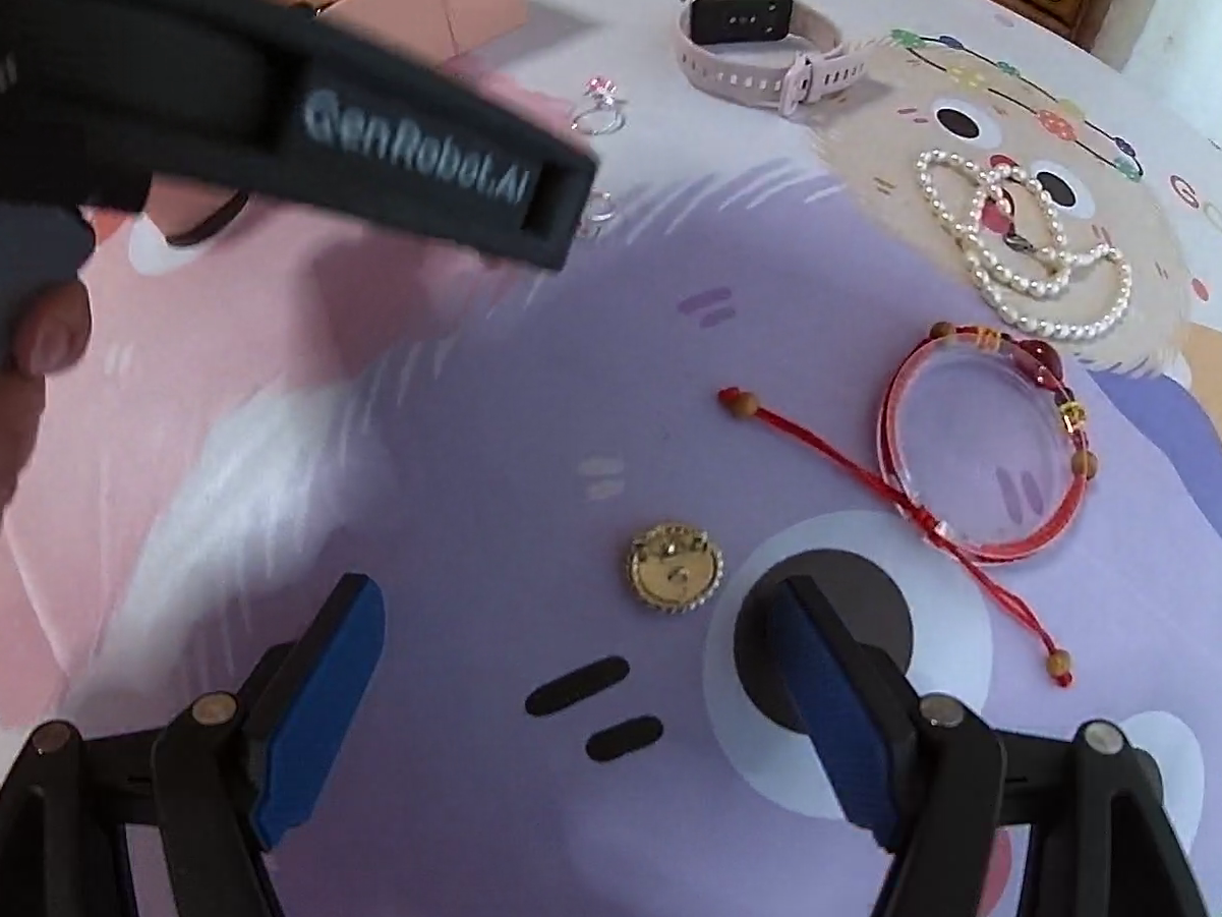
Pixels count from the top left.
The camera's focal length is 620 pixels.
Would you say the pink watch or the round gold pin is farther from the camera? Given the pink watch and the round gold pin, the farther one from the lens is the pink watch.
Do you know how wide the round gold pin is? To fit around the round gold pin, the fingers should spread 2.0 cm.
